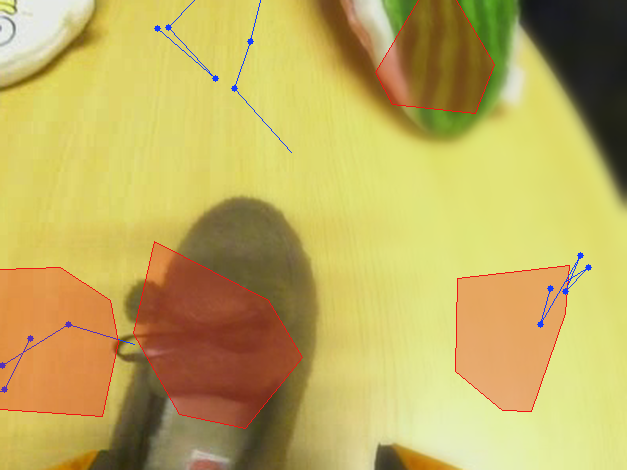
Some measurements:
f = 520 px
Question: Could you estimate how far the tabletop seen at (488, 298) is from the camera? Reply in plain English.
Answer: The tabletop seen at (488, 298) sits 31.4 cm from the camera.

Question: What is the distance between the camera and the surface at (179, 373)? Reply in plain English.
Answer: The depth of the surface at (179, 373) is 21.2 cm.

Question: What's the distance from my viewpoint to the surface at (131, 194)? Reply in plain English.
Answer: The surface at (131, 194) lies at roughly 35.5 cm from the camera.

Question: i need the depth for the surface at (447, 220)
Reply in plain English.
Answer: The range from the camera to the surface at (447, 220) is 34.4 cm.

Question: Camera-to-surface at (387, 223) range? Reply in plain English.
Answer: The distance from the camera to the surface at (387, 223) is 34.2 cm.

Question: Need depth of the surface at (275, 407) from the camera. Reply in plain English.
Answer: The distance from the camera to the surface at (275, 407) comes out to 21.7 cm.

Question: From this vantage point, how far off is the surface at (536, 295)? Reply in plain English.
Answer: Relative to the camera, the surface at (536, 295) sits at a depth of 31.5 cm.

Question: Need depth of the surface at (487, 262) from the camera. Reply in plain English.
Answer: Seen from the camera, the surface at (487, 262) lies at a depth of 32.7 cm.

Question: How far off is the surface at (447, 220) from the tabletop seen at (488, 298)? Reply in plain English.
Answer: Measured point to point, the tabletop seen at (488, 298) and the surface at (447, 220) are 6.8 cm apart.

